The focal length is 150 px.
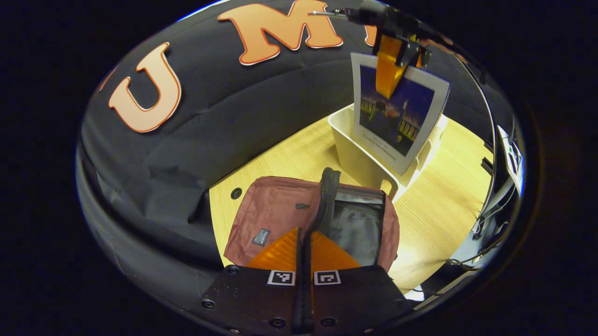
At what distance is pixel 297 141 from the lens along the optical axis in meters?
0.616

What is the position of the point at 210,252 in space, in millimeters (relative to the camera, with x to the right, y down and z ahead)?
(-403, 424, 499)

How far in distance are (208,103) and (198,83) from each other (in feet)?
0.262

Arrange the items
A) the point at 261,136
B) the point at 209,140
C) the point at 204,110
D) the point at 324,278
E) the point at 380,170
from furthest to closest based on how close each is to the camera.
the point at 261,136 → the point at 209,140 → the point at 204,110 → the point at 380,170 → the point at 324,278

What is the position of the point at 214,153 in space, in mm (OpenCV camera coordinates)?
(-301, -71, 474)

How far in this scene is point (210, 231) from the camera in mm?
524

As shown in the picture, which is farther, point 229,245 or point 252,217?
point 252,217

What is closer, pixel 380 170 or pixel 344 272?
pixel 344 272

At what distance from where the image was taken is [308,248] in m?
0.103

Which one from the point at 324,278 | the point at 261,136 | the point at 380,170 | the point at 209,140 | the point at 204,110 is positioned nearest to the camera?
the point at 324,278

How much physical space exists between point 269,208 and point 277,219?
38 mm

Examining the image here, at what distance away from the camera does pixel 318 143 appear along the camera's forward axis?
1.876ft

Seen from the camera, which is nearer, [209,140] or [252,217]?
[252,217]

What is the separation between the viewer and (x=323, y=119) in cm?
65.3

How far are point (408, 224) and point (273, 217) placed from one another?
35.5 cm

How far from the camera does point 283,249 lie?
4.02 inches

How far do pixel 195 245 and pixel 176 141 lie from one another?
0.494 metres

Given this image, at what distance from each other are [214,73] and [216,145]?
0.278 m

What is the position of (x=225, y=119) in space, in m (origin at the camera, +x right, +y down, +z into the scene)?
(-0.226, -0.181, 0.402)

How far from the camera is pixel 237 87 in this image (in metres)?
0.336

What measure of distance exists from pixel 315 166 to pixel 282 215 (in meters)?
0.231

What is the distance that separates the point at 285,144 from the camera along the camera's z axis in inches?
24.62

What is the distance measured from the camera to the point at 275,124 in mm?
512
